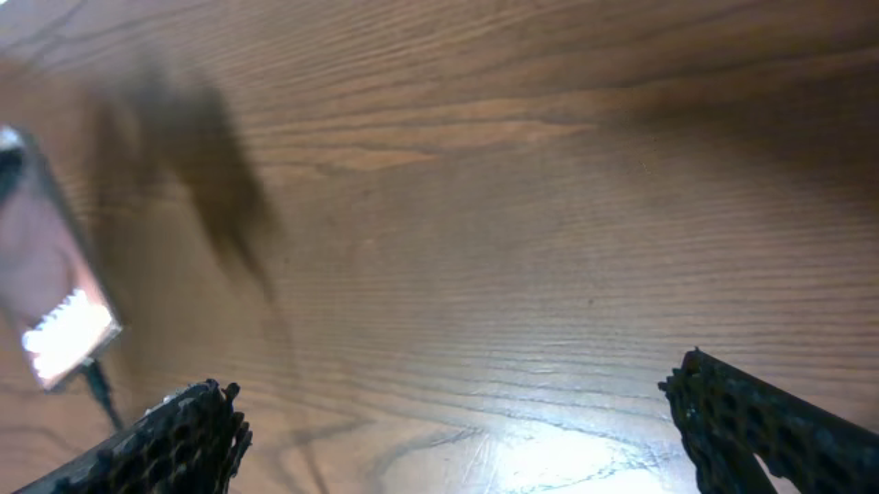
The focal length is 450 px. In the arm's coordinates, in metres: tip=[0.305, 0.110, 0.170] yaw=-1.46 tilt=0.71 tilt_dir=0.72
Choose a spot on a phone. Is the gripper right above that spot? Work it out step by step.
Phone: pixel (56, 306)
Spot straight below the gripper: (576, 345)
Error right in the image ≈ -0.294 m
Error up in the image ≈ 0.021 m
Image right, in the arm's axes = (cos(yaw), sin(yaw)) = (cos(-1.46), sin(-1.46)) = (0.111, -0.994)
Image up, in the arm's axes = (-sin(yaw), cos(yaw)) = (0.994, 0.111)
Move = error right × image right + error up × image up = -0.294 × (0.111, -0.994) + 0.021 × (0.994, 0.111) = (-0.012, 0.295) m
Target = tip + move = (0.305, 0.110) + (-0.012, 0.295) = (0.293, 0.405) m
Distance to move = √((-0.012)² + 0.295²) = 0.295 m
Lined up (within 0.02 m)? 0.295 ≥ 0.02, so no
